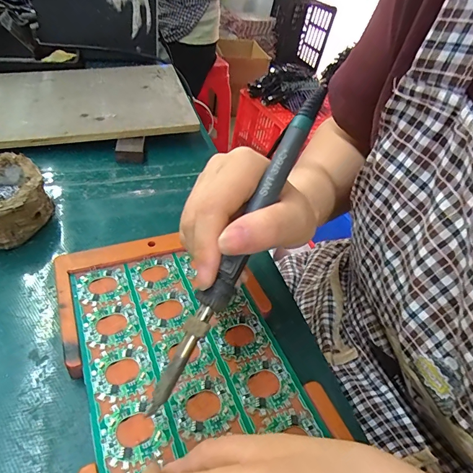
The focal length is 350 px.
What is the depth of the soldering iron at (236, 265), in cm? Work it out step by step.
Opposite edges: (326, 80), (154, 413)
True size across the line of sight ≈ 20.7 cm
Size in the image = √((326 − 154)² + (413 − 80)²) = 375 px
Depth = focal length × true size / size in the image = 350 × 20.7 / 375 = 19.3 cm
